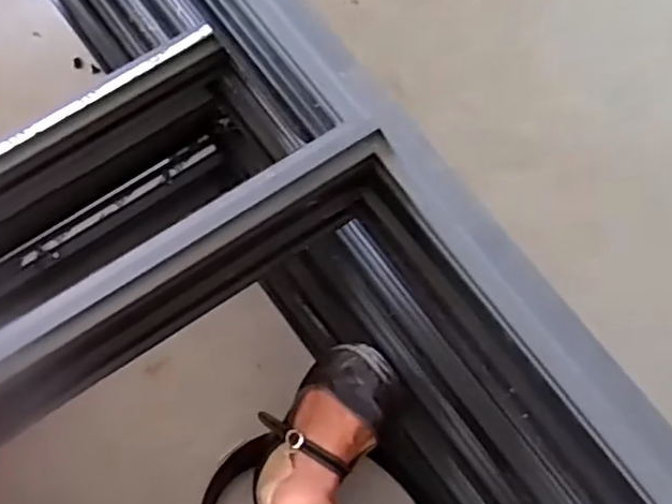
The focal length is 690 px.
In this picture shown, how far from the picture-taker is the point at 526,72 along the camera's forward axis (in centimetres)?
108.9

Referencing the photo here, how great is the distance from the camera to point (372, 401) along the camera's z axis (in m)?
0.727

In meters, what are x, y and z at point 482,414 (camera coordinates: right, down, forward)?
(0.128, 0.148, 0.656)

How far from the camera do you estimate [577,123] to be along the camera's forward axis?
41.61 inches

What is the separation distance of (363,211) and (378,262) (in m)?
0.059

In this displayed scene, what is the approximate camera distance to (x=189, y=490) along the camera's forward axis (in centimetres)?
83.0

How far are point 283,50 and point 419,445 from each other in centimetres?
45.1

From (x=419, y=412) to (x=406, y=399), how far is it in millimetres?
19

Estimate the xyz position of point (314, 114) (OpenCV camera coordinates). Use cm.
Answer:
(-2.2, -12.5, 63.0)

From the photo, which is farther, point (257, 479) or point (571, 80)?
point (571, 80)

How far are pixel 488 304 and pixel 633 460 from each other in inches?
5.77

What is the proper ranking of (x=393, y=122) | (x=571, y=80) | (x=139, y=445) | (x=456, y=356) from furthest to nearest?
(x=571, y=80) > (x=139, y=445) > (x=456, y=356) > (x=393, y=122)

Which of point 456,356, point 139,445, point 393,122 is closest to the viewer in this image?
point 393,122

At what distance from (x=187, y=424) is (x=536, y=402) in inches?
17.59

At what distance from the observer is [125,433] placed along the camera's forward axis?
85.0 centimetres

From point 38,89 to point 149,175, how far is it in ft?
1.134

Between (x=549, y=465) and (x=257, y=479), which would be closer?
(x=549, y=465)

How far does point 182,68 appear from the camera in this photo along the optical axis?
2.239 ft

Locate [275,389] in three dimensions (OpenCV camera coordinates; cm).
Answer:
(-8.3, 18.2, 90.8)

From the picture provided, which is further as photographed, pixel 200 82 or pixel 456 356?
pixel 200 82

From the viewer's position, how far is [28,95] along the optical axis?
98.2 centimetres

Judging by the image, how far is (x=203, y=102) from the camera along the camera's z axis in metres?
0.744

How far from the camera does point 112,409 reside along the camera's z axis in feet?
2.808
